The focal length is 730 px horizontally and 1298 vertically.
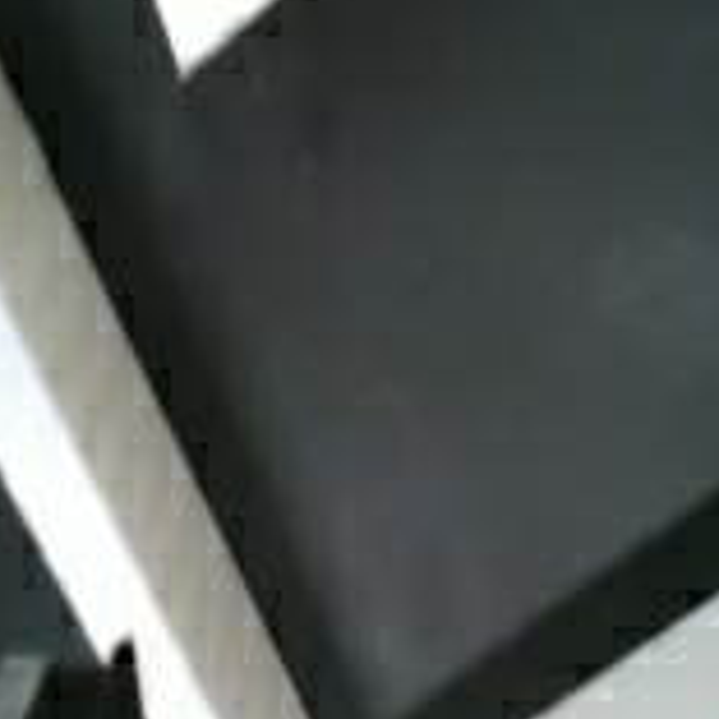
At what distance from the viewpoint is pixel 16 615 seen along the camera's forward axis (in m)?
0.236

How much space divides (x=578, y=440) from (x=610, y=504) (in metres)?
0.015

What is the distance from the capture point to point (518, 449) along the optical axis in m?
0.199

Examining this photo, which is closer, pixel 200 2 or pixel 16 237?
pixel 200 2

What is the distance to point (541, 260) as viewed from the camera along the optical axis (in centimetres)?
18.3

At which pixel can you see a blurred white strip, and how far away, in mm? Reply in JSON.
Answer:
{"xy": [39, 324], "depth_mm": 179}

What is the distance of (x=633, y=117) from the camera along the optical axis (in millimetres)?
170

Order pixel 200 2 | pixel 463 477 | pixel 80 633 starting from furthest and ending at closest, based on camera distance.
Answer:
pixel 80 633 → pixel 463 477 → pixel 200 2

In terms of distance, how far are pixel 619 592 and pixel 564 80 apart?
3.47 inches

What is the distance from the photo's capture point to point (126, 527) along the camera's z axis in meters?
0.185

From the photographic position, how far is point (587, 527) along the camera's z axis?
0.203 metres

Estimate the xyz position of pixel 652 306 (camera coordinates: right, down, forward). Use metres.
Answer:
(0.075, -0.008, 0.182)

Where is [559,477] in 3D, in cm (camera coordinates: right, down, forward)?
(5.6, 1.8, 20.0)

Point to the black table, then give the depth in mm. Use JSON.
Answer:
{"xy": [523, 324], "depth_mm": 188}

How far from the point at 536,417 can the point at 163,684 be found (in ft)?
0.348

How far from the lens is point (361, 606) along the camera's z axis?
0.722ft

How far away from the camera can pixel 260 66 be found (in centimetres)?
17.9

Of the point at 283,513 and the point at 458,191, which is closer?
the point at 458,191

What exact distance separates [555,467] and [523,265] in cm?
3.6
